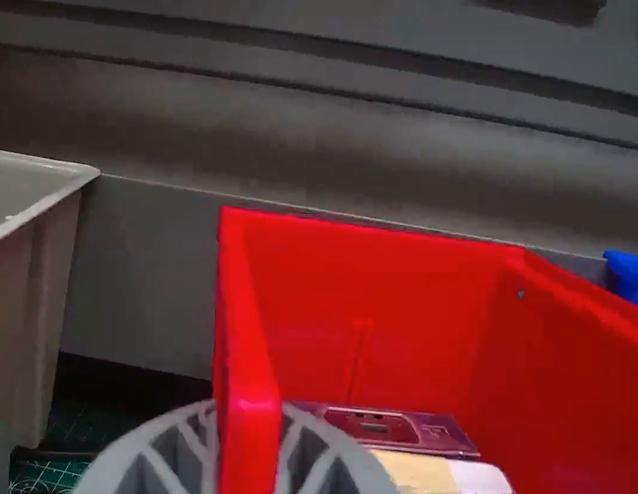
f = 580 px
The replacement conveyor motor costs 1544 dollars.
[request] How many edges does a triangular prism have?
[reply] Nine edges
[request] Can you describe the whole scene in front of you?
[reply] A red open bin stands in front of a grey wall or panel, with a purple item and a cream and white item visible inside it. A pale grey container is on the left, and part of something blue shows at the right edge. A grey ribbed piece is at the bottom, and a bit of green surface with a grid of lines can be seen at the lower left.
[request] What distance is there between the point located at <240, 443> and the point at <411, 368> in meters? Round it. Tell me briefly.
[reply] ~0.14 m
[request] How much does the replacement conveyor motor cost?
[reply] 1544 dollars
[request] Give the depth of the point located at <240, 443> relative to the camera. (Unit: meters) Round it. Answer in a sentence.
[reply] The camera is 0.07 m from the point located at <240, 443>.
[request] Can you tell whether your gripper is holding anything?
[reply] No object can clearly be seen held in my gripper, though a grey ribbed part that may belong to it is close to the red bin's wall.
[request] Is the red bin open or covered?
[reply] The red bin is open at the top.
